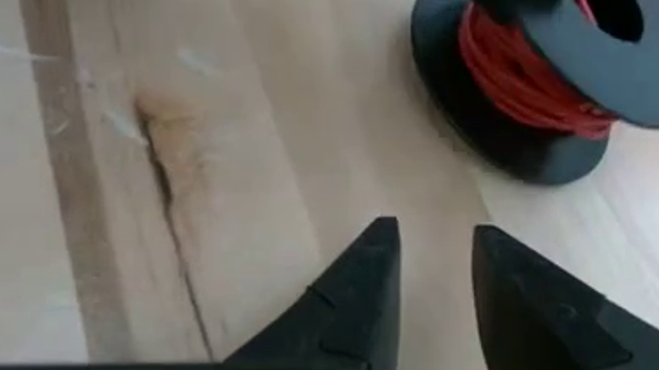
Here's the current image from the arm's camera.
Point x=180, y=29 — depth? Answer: 130 millimeters.
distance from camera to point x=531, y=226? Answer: 136 millimeters or so.
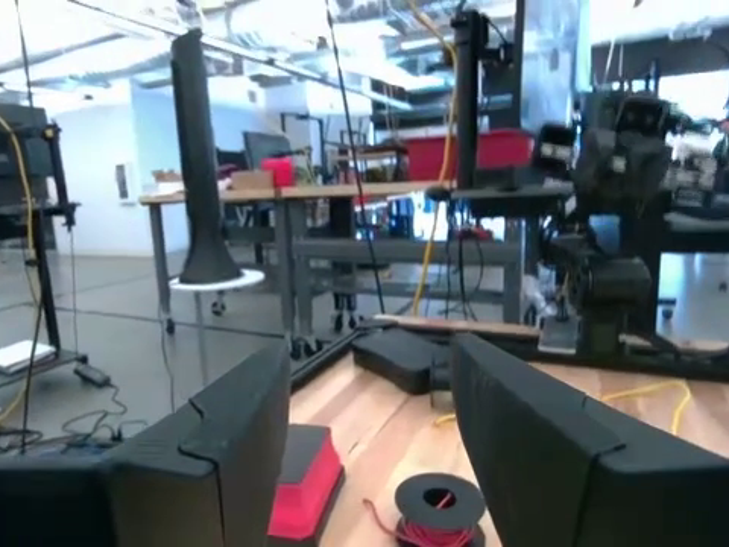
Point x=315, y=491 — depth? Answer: 387 millimeters.
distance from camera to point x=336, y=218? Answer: 3137 millimeters or so.
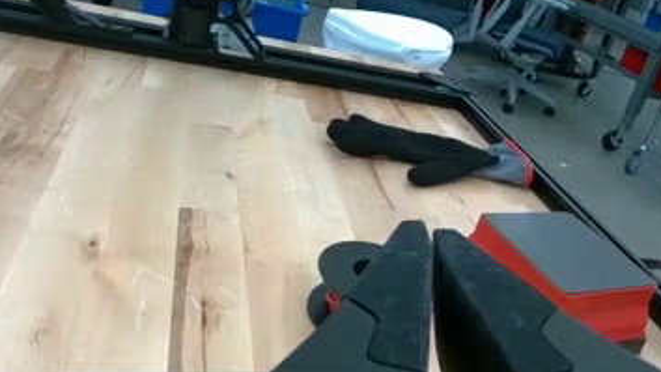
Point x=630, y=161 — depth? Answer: 3134 millimeters.
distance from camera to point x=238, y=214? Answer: 460 millimeters or so.
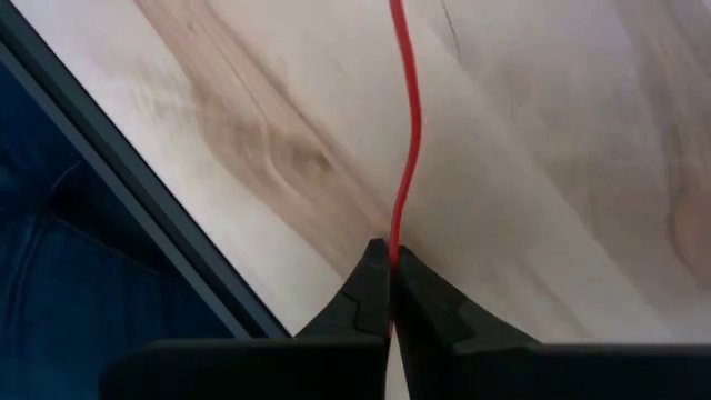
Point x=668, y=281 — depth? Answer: 92 millimeters.
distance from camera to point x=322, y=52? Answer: 94 millimeters or so.
